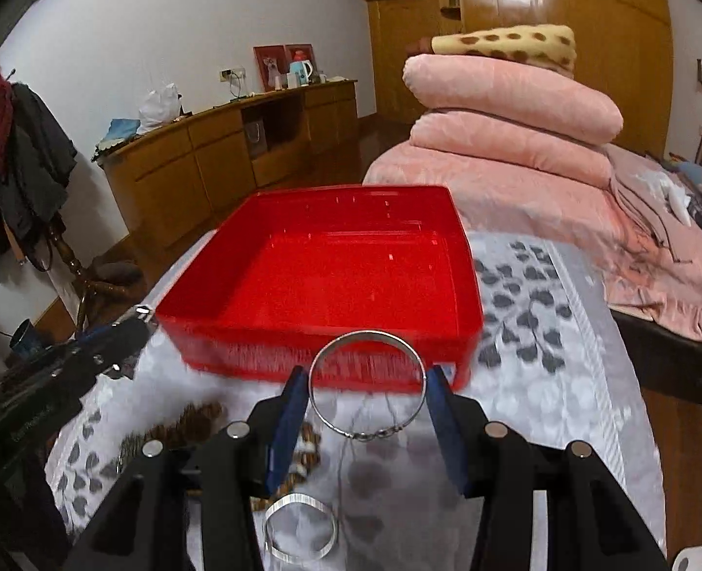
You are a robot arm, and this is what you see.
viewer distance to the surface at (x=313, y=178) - 191.9 centimeters.
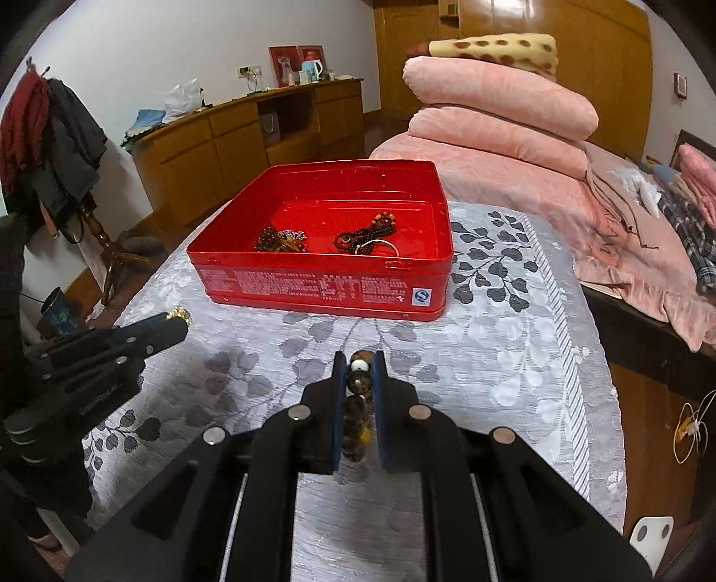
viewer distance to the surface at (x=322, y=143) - 208.1 centimeters.
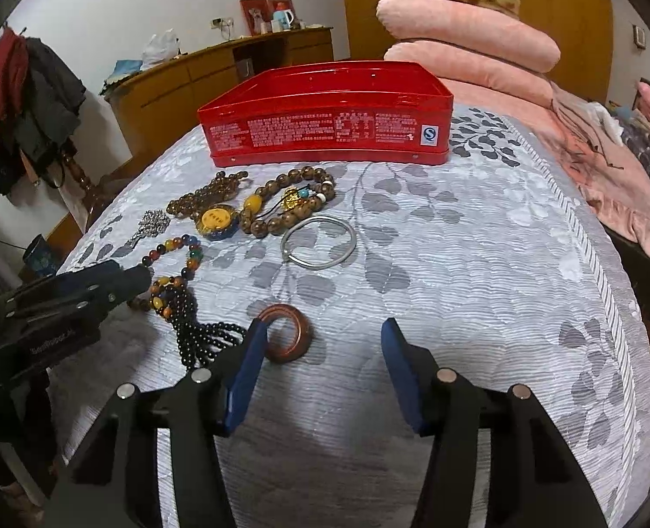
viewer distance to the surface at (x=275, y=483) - 8.2 centimeters.
